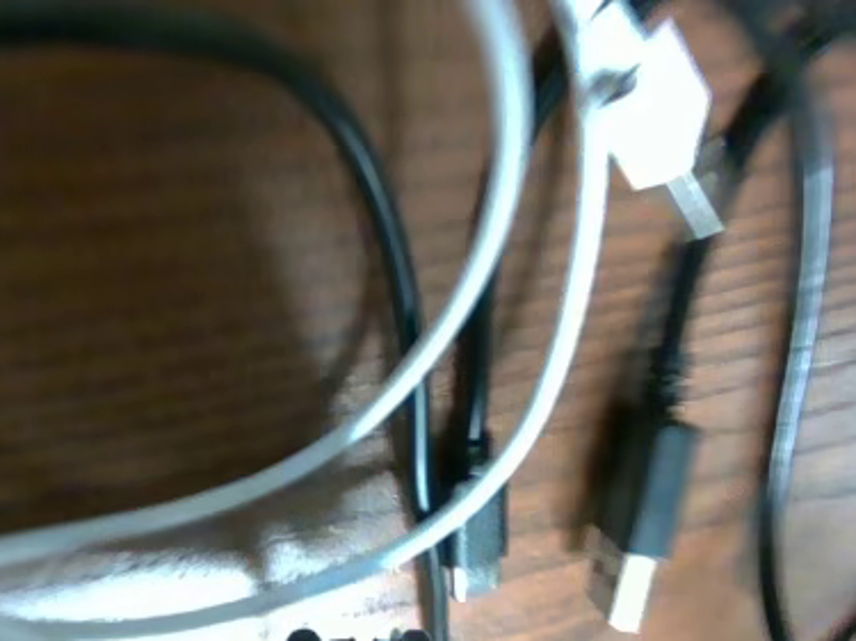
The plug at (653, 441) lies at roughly 11.7 centimetres from the camera.
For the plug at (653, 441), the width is 1.3 centimetres.
